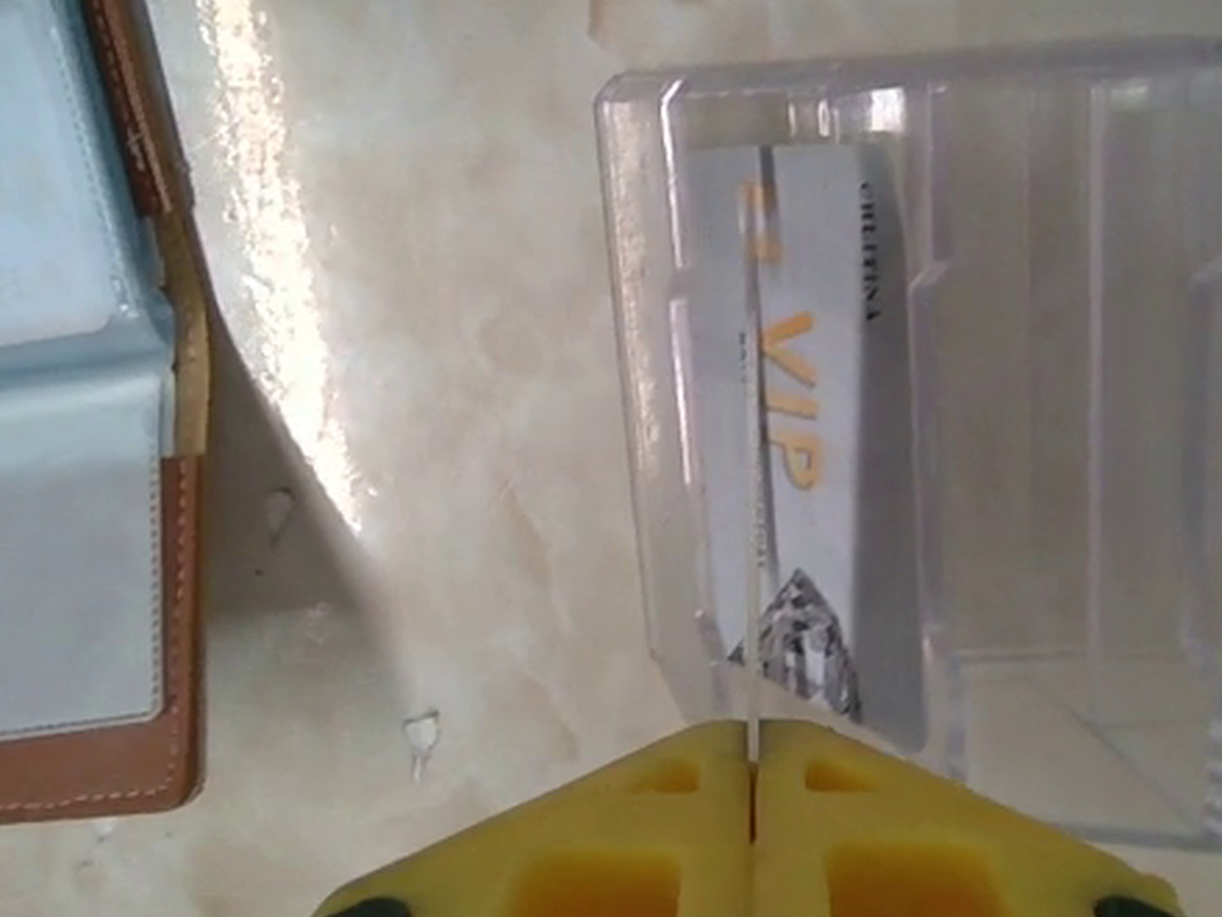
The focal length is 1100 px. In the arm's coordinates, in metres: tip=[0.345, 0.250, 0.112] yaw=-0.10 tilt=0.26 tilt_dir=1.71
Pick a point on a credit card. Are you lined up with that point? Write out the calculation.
Credit card: pixel (820, 412)
Going straight down, the gripper lands at: (783, 507)
Gap right in the image ≈ 0.005 m
Gap up in the image ≈ 0.016 m
Image right, in the arm's axes = (cos(yaw), sin(yaw)) = (cos(-0.10), sin(-0.10)) = (0.995, -0.100)
Image up, in the arm's axes = (-sin(yaw), cos(yaw)) = (0.100, 0.995)
Move = gap right * image right + gap up * image up = 0.005 * (0.995, -0.100) + 0.016 * (0.100, 0.995) = (0.007, 0.015) m
Goal = tip + move = (0.345, 0.250) + (0.007, 0.015) = (0.352, 0.265) m
Length of the move = sqrt(0.007^2 + 0.015^2) = 0.017 m
Lined up (within 0.02 m)? 0.017 < 0.02, so yes
